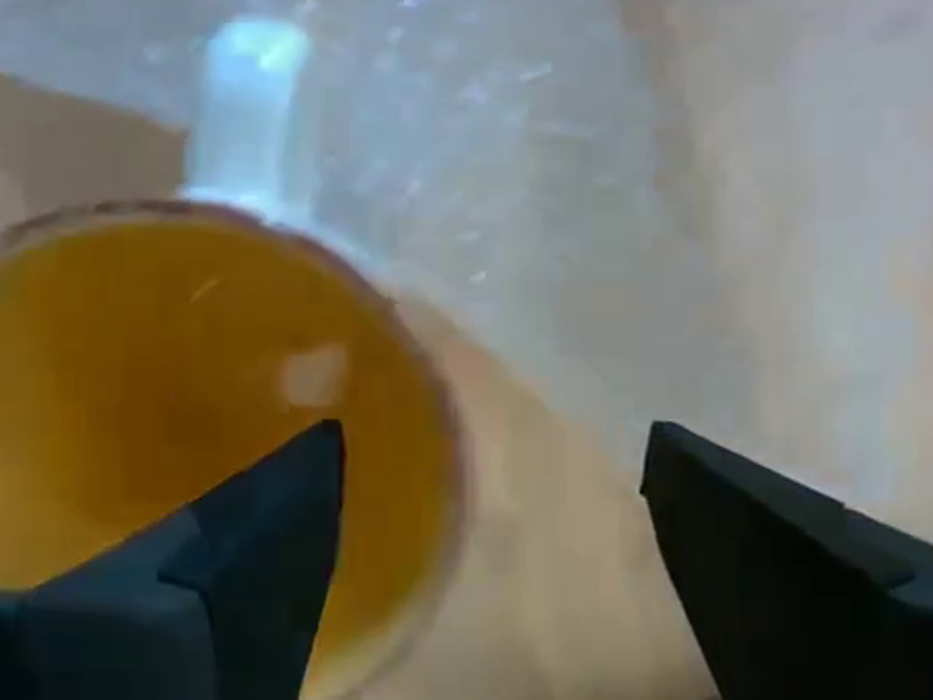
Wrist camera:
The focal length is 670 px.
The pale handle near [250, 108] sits 5 inches from the gripper's fingertips.
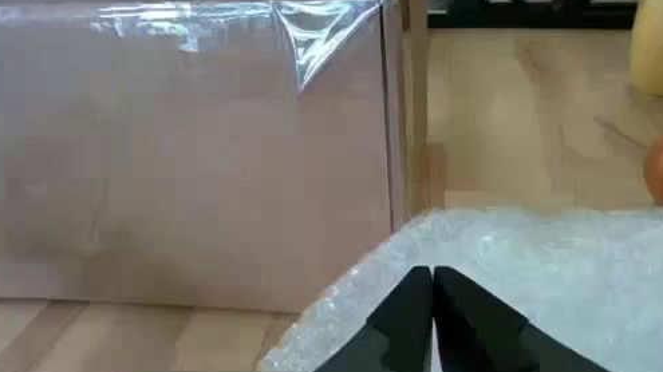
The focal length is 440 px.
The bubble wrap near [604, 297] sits 5 inches from the gripper's fingertips.
